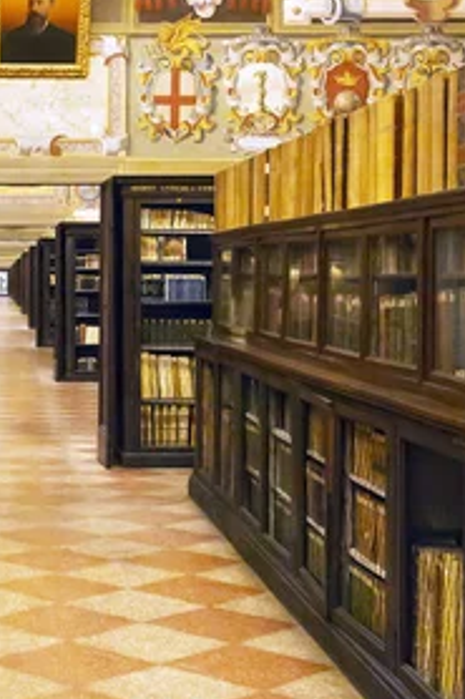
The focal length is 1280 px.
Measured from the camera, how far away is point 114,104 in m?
10.0

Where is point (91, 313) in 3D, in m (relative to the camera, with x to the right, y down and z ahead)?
(-1.84, -0.48, 16.70)

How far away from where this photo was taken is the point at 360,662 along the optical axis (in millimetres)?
4235

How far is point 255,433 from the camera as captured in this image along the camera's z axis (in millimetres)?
6362

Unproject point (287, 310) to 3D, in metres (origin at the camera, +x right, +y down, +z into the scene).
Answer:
(0.25, -0.18, 5.97)

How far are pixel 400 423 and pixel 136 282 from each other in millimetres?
6090

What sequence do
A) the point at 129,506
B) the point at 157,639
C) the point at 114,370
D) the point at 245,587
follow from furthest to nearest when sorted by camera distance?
the point at 114,370
the point at 129,506
the point at 245,587
the point at 157,639

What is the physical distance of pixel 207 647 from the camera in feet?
15.8

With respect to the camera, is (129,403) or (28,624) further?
(129,403)

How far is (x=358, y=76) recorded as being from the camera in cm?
1014

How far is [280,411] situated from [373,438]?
5.07 ft

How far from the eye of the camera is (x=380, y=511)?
4170mm

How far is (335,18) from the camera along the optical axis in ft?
33.3

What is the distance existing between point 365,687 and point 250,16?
22.9 ft

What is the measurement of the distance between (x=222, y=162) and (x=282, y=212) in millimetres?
4089

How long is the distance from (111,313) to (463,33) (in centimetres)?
355

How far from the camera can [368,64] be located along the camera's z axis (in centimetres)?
1016

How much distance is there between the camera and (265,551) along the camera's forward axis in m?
5.86

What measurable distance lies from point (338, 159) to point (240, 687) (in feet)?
6.69

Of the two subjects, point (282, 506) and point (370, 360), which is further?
point (282, 506)

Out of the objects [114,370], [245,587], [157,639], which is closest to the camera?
[157,639]

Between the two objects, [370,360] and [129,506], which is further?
[129,506]

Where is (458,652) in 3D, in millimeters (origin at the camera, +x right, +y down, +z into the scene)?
(597, 803, 3447)
